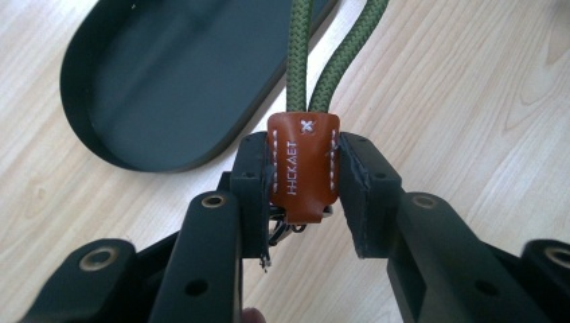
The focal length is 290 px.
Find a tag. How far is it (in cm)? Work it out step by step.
Position in the image: (301, 131)
Edge pixels: (303, 112), (303, 224)
Span in pixels = 224 - 112 = 112 px
True span ≈ 3.6 cm
Depth = focal length · true span / span in pixels = 290 · 3.6 / 112 = 9.3 cm
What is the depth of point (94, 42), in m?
0.25
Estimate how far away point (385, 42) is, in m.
0.26
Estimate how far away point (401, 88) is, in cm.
25.1
